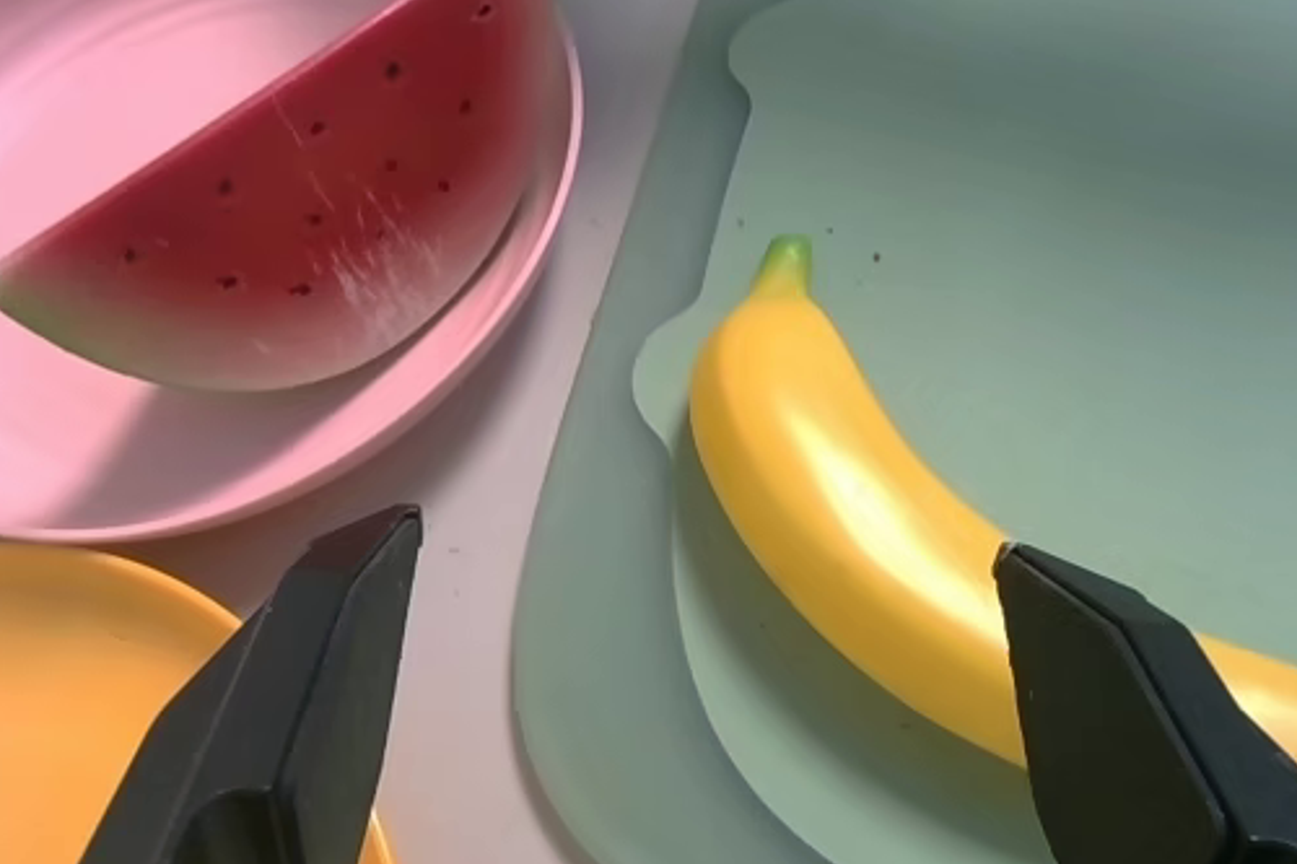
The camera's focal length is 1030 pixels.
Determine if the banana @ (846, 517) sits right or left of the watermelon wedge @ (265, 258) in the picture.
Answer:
right
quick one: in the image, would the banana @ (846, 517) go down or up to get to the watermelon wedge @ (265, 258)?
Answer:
up
